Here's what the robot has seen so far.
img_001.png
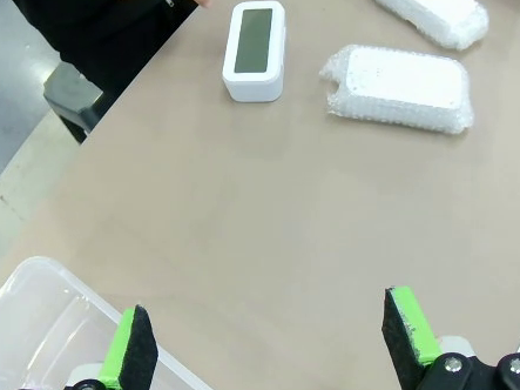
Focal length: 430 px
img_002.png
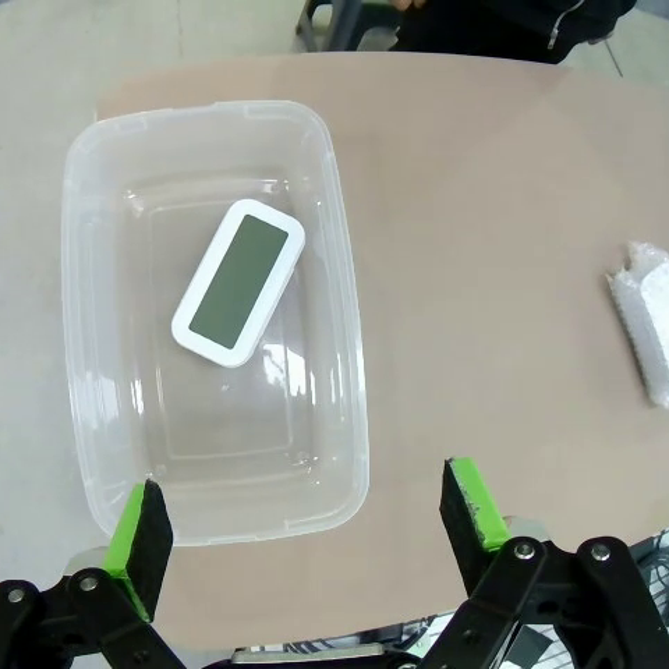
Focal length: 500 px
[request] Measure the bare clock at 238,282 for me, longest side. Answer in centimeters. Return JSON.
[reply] {"result_cm": 13.8}
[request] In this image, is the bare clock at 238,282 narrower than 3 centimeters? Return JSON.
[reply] {"result": false}
